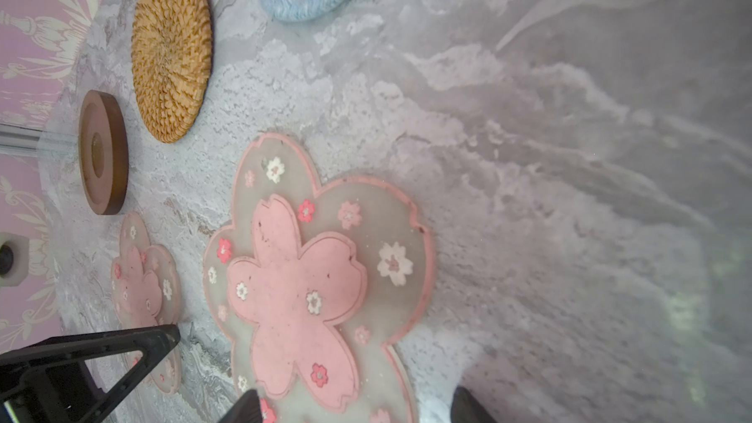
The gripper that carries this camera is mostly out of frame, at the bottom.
Q1. Could you tell me how far to the left or right the wooden coaster @ (102, 151) is from the fingers?
A1. 24.1cm to the left

Q2. From the fingertips, how far forward (along the gripper axis) is the wooden coaster @ (102, 151)?
A2. 22.3cm

